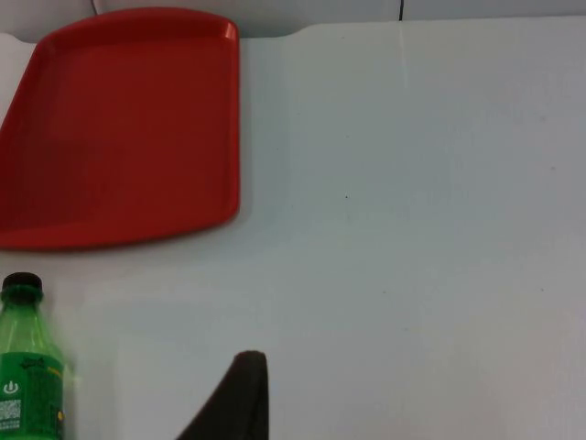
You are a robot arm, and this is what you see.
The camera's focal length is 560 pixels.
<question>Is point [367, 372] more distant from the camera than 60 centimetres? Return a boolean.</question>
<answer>False</answer>
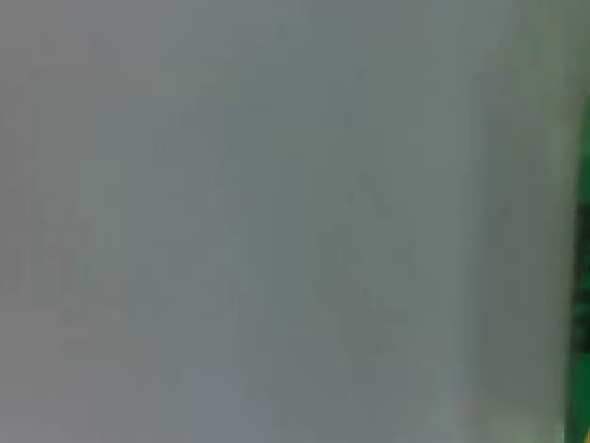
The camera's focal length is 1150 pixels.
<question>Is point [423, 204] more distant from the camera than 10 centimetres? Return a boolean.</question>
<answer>True</answer>
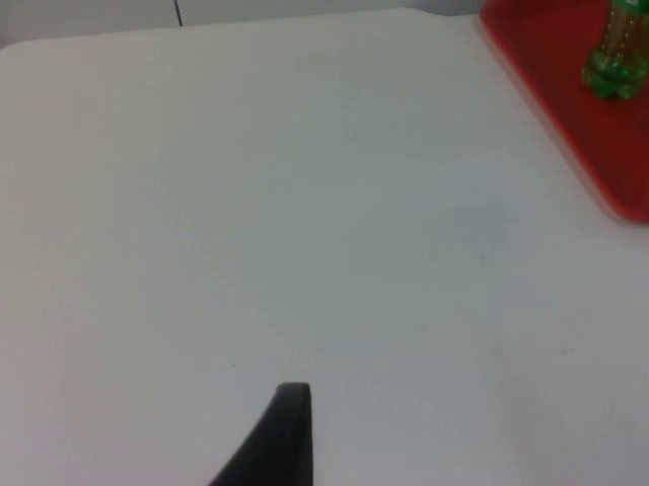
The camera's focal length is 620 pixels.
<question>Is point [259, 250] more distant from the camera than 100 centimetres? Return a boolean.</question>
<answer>False</answer>
